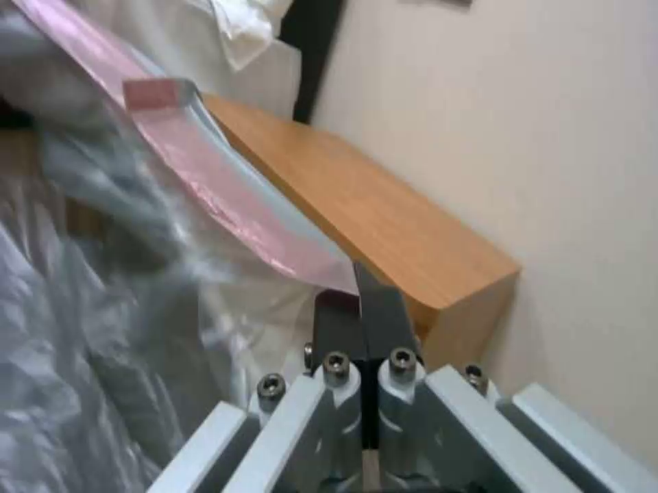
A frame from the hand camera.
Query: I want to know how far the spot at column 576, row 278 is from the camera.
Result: The spot at column 576, row 278 sits about 45.4 cm away.
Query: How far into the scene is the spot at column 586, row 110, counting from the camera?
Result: The camera is 44.1 cm from the spot at column 586, row 110.
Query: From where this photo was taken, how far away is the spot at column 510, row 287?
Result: Maybe 48.2 cm.
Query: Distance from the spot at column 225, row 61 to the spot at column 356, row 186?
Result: My estimate is 29.1 cm.
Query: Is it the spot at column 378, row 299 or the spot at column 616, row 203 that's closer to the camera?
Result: The spot at column 378, row 299 is closest.
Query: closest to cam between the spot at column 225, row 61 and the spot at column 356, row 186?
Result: The spot at column 356, row 186, it seems.
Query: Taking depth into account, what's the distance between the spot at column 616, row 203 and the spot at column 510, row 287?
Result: 14.8 cm or so.
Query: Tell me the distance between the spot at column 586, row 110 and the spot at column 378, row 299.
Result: They're about 47.3 cm apart.
